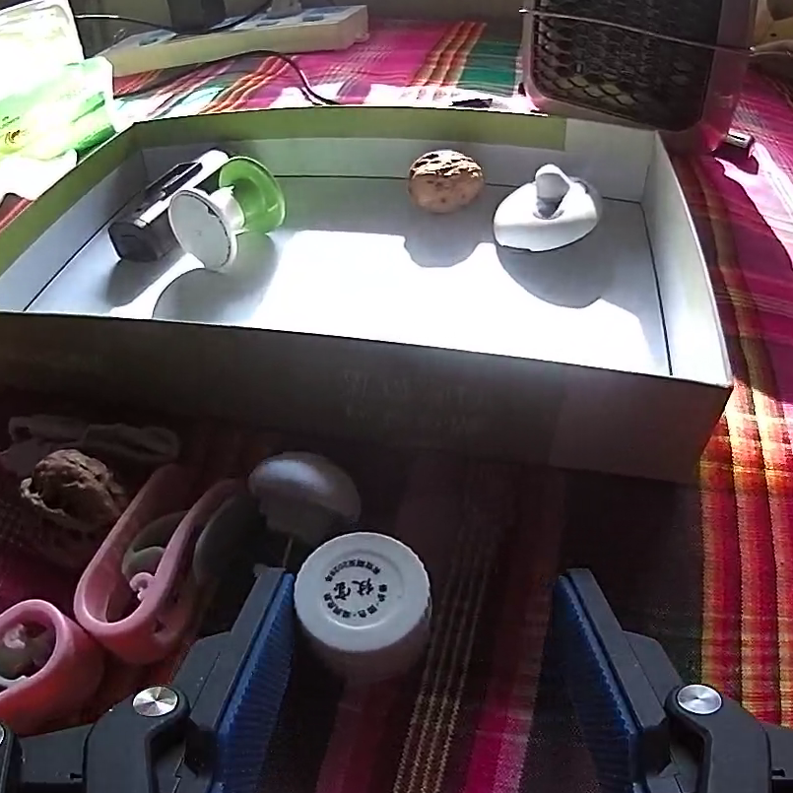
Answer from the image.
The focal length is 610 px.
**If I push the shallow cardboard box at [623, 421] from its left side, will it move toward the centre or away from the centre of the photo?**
Away from the centre

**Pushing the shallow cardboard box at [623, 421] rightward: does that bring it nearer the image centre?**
No

